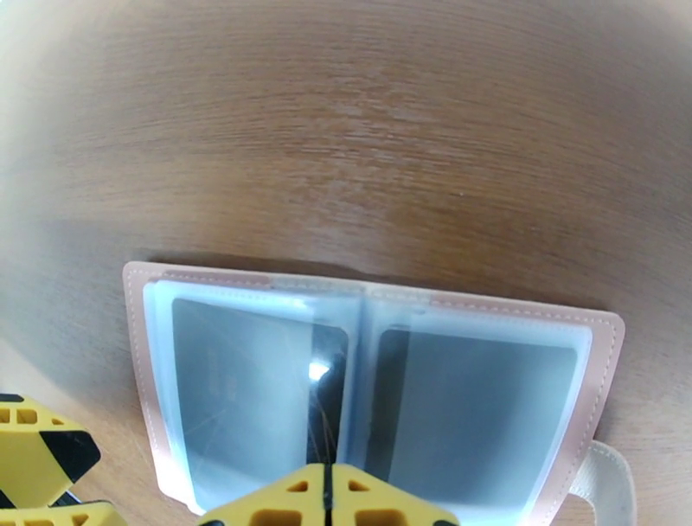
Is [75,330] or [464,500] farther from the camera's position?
[75,330]

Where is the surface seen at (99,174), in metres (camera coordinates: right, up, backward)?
(-0.094, 0.045, -0.114)

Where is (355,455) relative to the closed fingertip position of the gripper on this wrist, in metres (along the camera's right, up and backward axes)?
(0.002, 0.003, -0.003)

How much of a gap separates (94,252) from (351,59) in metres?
0.12

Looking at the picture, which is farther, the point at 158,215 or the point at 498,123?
the point at 158,215

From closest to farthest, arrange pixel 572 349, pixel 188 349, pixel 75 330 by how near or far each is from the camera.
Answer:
pixel 572 349, pixel 188 349, pixel 75 330

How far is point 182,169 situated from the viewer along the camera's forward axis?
103mm

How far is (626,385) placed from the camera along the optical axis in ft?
0.26

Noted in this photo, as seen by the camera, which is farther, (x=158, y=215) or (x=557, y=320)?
(x=158, y=215)

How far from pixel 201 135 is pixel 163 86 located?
3.0 centimetres

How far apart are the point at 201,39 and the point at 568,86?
4.52 inches

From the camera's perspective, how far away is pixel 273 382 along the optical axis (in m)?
0.09

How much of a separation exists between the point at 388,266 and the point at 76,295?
0.13 metres

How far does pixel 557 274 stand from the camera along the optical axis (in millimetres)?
81

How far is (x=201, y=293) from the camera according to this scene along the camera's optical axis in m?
0.10

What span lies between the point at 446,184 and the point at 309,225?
0.04 m

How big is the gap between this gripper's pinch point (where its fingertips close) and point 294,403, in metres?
0.02

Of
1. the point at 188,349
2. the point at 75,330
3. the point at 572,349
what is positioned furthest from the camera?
the point at 75,330

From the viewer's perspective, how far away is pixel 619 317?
76 mm

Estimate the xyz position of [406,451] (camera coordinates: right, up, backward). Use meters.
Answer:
(0.019, -0.044, -0.090)

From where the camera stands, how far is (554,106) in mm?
73

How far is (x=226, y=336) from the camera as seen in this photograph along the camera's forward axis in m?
0.09

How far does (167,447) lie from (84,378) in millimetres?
58

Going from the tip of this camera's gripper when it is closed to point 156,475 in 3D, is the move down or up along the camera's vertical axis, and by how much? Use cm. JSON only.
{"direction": "down", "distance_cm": 3.8}

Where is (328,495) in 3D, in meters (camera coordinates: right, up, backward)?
(-0.002, -0.047, -0.073)

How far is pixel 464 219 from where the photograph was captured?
0.280 ft

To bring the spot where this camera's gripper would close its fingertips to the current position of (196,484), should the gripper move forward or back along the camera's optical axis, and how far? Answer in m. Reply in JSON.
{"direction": "forward", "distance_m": 0.022}
